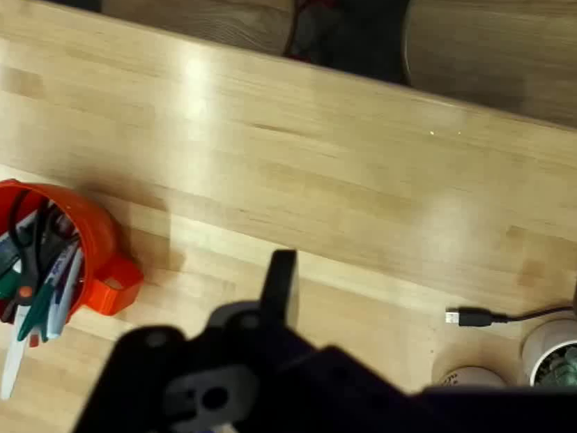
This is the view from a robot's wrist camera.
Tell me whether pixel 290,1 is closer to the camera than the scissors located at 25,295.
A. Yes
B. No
B

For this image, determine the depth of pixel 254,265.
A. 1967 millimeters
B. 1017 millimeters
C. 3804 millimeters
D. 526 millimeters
D

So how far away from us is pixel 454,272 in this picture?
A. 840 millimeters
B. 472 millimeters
B

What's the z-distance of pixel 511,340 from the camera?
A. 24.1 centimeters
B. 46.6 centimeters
B

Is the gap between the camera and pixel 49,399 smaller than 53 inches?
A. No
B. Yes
B

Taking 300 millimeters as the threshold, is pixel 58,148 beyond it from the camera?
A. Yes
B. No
A

